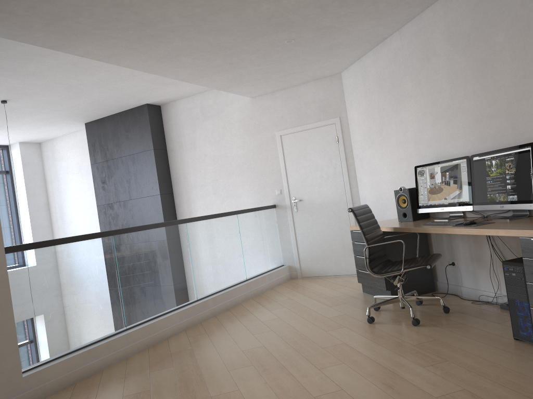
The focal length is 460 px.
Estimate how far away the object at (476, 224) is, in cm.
348.3
